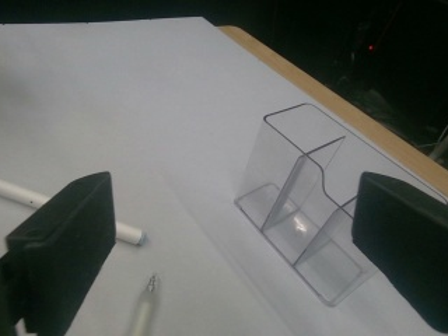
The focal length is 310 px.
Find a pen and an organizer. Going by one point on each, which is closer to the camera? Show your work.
Pen: pixel (146, 300), depth ≈ 22.1 cm
Organizer: pixel (275, 196), depth ≈ 25.3 cm
Comparison: 22.1 < 25.3
Closer to the camera: pen
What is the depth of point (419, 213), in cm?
7.2
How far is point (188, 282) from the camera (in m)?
0.236
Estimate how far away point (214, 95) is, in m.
0.443
